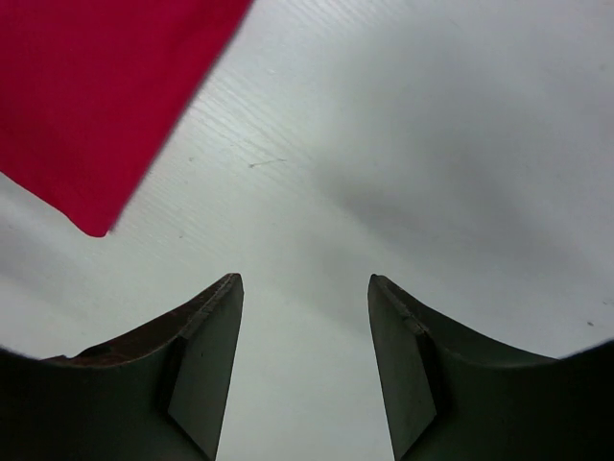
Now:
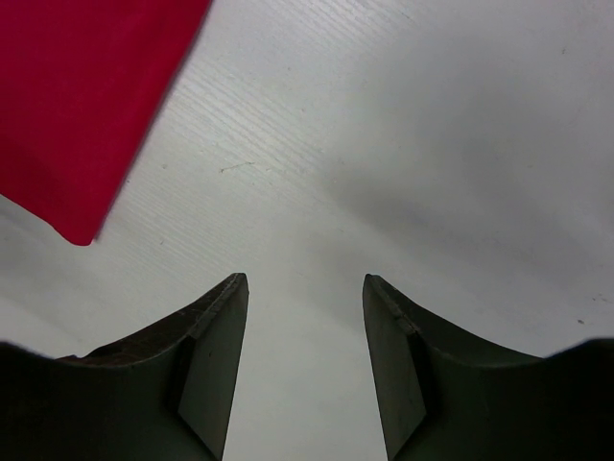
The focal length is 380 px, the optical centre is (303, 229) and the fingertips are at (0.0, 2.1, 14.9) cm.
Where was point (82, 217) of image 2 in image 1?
[99, 208]
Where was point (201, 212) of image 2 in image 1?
[226, 207]
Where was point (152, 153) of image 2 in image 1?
[179, 145]
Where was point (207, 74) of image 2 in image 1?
[245, 68]
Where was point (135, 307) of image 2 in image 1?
[147, 300]
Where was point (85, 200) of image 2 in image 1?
[104, 190]
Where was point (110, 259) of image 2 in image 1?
[125, 251]
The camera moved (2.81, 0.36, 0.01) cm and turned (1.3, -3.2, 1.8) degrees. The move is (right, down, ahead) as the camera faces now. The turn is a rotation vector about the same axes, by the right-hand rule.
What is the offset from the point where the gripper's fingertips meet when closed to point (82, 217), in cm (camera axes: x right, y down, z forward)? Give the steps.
Same point in image 1: (99, 208)
Lens distortion: small
Corrected for the turn = (99, 208) rotated by (-1.3, 3.2, -1.8) degrees = (125, 223)
Shift in x = 125 − 82 = 43 px
Pixels from centre = 125 − 303 = -178 px
Depth = (focal length × move right − pixels from centre × move ahead) ÷ shift = (380 × 2.81 − (-178) × 0.01) ÷ 43 = (1067.8 − (-1.78)) ÷ 43 = 1069.58 ÷ 43 = 24.9 cm
Right of the camera ≈ -14.7 cm
Down from the camera ≈ -0.8 cm
Offset = (right, down, depth) − fingertips = (-14.7, -0.8, 24.9) − (0.0, 2.1, 14.9) = (-14.7, -2.9, 10.0) cm
Between the fingers? no
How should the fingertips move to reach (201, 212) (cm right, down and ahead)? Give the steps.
Same point in image 1: (226, 207)
Lens distortion: small
Corrected for the turn = (226, 207) rotated by (-1.3, 3.2, -1.8) degrees = (247, 218)
Shift in x = 247 − 201 = 46 px
Pixels from centre = 247 − 303 = -56 px
Depth = (focal length × move right − pixels from centre × move ahead) ÷ shift = (380 × 2.81 − (-56) × 0.01) ÷ 46 = (1067.8 − (-0.56)) ÷ 46 = 1068.36 ÷ 46 = 23.2 cm
Right of the camera = (x − centre x) × depth ÷ focal length = (201 − 303) × 23.2 ÷ 380 = -6.2 cm
Down from the camera = (y − centre y) × depth ÷ focal length = (212 − 229) × 23.2 ÷ 380 = -1.0 cm
Offset = (right, down, depth) − fingertips = (-6.2, -1.0, 23.2) − (0.0, 2.1, 14.9) = (-6.2, -3.1, 8.3) cm
Between the fingers? no
